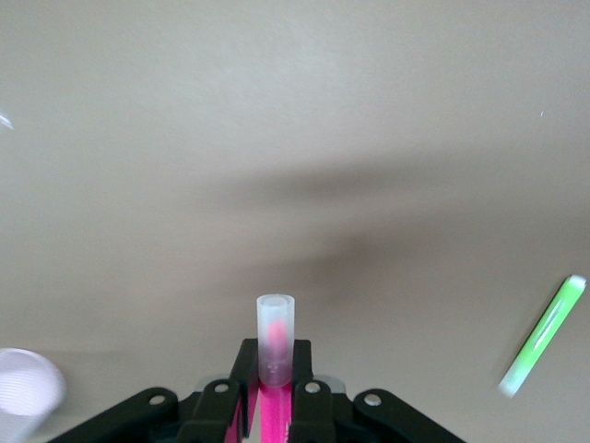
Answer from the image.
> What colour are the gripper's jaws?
Black
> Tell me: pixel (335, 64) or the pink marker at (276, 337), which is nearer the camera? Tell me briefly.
The pink marker at (276, 337) is in front.
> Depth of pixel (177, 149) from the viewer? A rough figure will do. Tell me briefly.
The camera is 31 cm from pixel (177, 149).
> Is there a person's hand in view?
No, none is visible.
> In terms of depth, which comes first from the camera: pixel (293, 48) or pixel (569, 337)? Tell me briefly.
It looks like pixel (293, 48) is nearer.
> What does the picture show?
A black gripper holds a pink marker-like object with a translucent cap above a plain greyish surface, with a green stick-like object lying to the right and a white rounded object partly in view at the lower left.
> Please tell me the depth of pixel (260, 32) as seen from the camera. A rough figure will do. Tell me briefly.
It's roughly 28 cm from the lens.
